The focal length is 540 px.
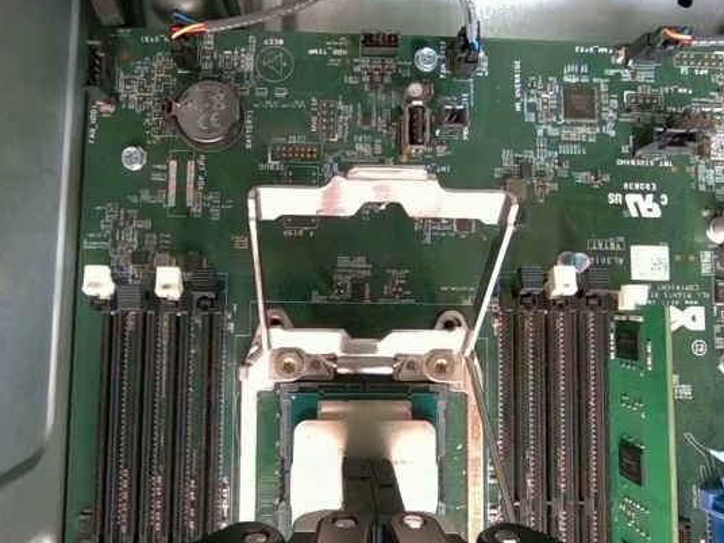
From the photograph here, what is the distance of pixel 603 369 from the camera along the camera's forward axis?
16.9 cm

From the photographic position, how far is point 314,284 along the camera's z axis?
17.0 cm

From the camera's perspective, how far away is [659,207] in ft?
0.59

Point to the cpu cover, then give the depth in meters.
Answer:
(299, 201), 0.117 meters

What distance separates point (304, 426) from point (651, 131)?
0.15 metres

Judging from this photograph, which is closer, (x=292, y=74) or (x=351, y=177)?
(x=351, y=177)

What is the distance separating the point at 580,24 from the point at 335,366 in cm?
15.4

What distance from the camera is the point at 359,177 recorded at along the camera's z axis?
0.11 meters

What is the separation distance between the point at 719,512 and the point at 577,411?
0.172 feet

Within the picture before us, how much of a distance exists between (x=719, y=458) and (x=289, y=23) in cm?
20.6

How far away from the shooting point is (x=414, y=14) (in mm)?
193

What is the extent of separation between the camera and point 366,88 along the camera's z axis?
0.17 m

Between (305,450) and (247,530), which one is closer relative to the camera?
(247,530)

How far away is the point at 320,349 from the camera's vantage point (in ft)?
0.53

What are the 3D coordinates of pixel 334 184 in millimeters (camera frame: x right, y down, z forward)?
(-6, -19, 115)

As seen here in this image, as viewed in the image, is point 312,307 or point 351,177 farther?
point 312,307

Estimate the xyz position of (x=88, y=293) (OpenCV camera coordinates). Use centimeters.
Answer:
(-7.8, 0.6, 14.8)

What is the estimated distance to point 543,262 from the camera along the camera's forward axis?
0.579ft
